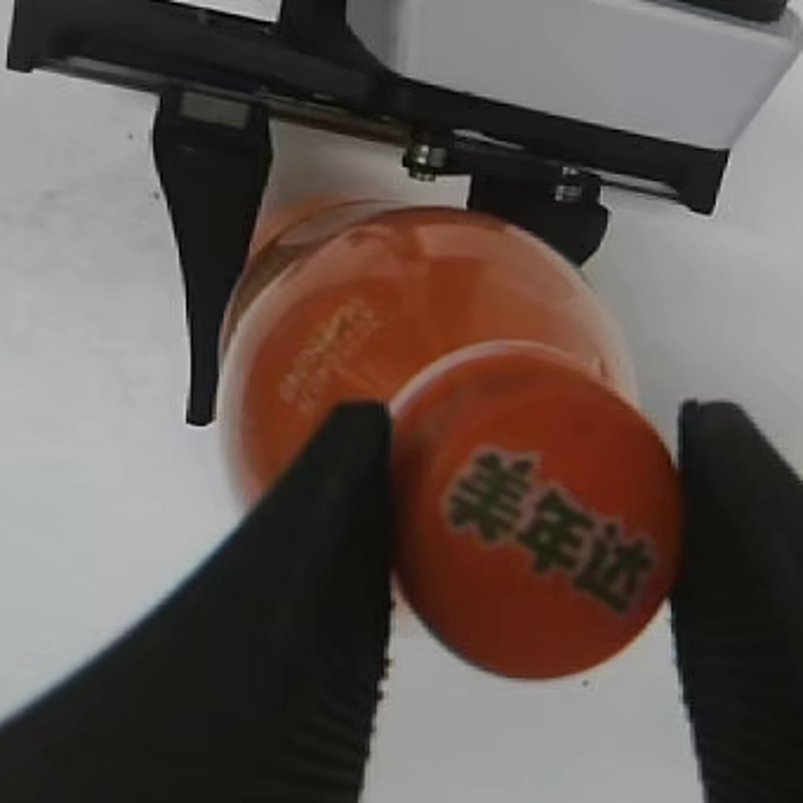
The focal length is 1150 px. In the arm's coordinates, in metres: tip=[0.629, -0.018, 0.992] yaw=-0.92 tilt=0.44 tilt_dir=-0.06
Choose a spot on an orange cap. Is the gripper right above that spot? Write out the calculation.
Orange cap: pixel (538, 542)
Spot straight below the gripper: (537, 502)
Error right in the image ≈ -0.005 m
Error up in the image ≈ 0.000 m
Image right, in the arm's axes = (cos(yaw), sin(yaw)) = (cos(-0.92), sin(-0.92)) = (0.606, -0.796)
Image up, in the arm's axes = (-sin(yaw), cos(yaw)) = (0.796, 0.606)
Move = error right · image right + error up · image up = -0.005 · (0.606, -0.796) + 0.000 · (0.796, 0.606) = (-0.003, 0.004) m
Goal = tip + move = (0.629, -0.018) + (-0.003, 0.004) = (0.626, -0.014) m
Distance to move = √((-0.003)² + 0.004²) = 0.005 m
Lined up (within 0.02 m)? 0.005 < 0.02, so yes
